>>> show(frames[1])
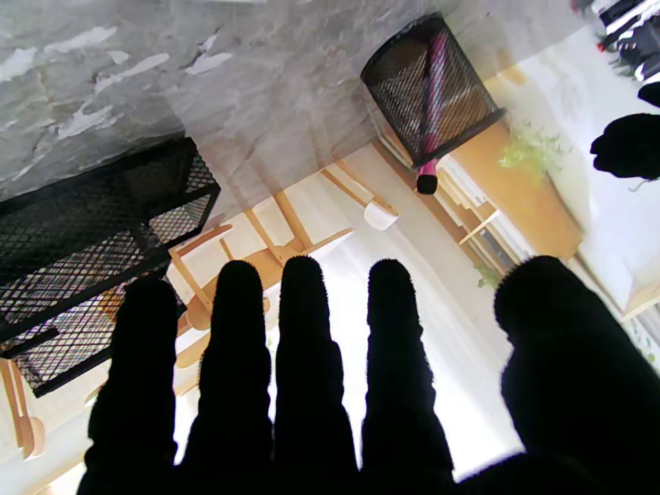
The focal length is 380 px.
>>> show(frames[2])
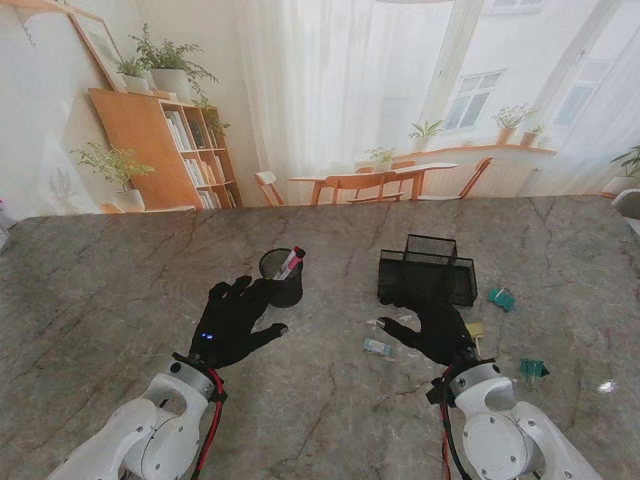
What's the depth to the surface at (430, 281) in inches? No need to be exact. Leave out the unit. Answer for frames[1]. 22
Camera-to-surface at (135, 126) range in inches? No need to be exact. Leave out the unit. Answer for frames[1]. 8
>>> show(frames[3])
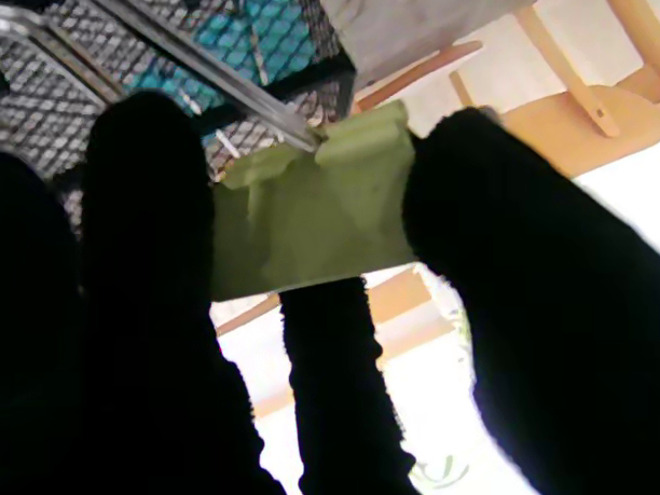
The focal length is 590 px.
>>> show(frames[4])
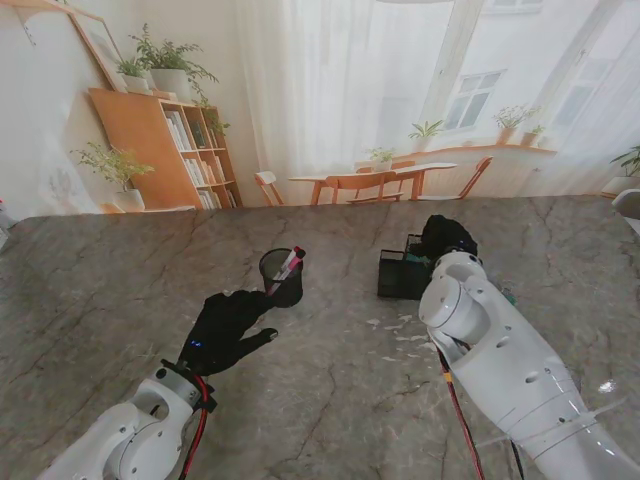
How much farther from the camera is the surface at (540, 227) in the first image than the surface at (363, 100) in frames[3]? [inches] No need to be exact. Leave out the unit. 10
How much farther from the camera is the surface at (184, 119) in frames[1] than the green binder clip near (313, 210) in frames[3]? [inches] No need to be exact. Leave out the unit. 5
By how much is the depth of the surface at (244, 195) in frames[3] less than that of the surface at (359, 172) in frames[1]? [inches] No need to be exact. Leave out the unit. 20
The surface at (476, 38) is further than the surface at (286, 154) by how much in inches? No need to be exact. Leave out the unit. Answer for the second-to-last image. 11
